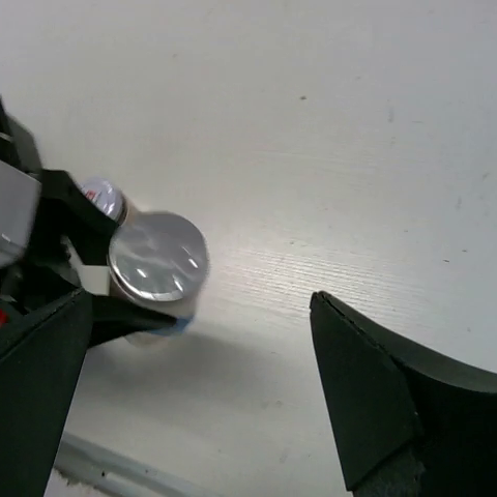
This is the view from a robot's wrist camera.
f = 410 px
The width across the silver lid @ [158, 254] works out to 5.7 cm.
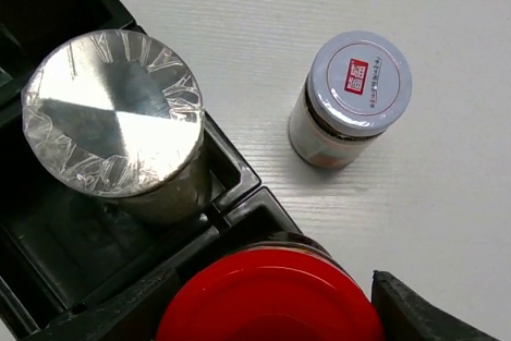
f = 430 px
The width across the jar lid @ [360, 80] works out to 6.0 cm.
